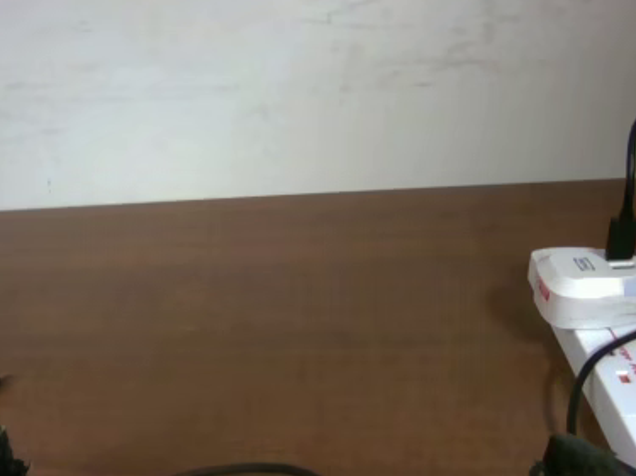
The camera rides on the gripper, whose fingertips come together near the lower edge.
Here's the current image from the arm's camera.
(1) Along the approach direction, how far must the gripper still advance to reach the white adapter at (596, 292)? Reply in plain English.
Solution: Something like 8.6 in.
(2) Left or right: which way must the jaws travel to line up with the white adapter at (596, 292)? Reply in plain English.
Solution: For the white adapter at (596, 292), it's right.
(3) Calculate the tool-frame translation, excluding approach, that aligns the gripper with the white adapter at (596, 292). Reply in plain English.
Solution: Go 7.4 in right and 3.4 in down.
